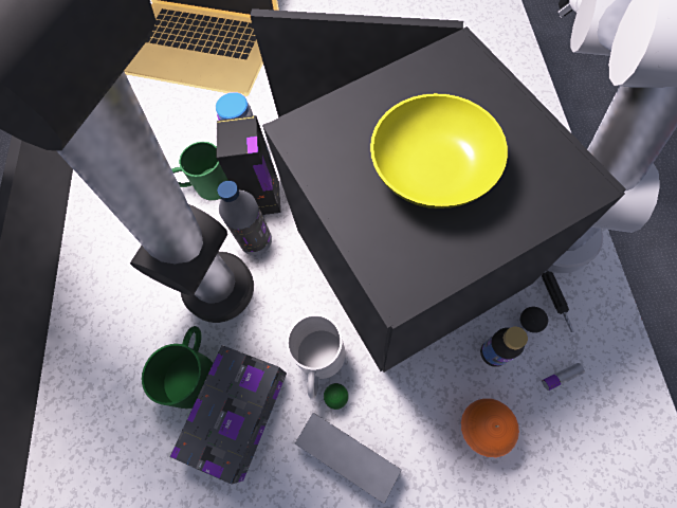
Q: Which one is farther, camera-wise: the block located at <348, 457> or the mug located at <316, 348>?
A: The mug
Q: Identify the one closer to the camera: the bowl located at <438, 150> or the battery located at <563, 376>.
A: The bowl
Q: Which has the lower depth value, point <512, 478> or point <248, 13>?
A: Point <512, 478>
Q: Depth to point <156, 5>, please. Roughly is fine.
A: Roughly 1.10 metres
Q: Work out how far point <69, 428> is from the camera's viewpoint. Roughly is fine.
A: Roughly 0.73 metres
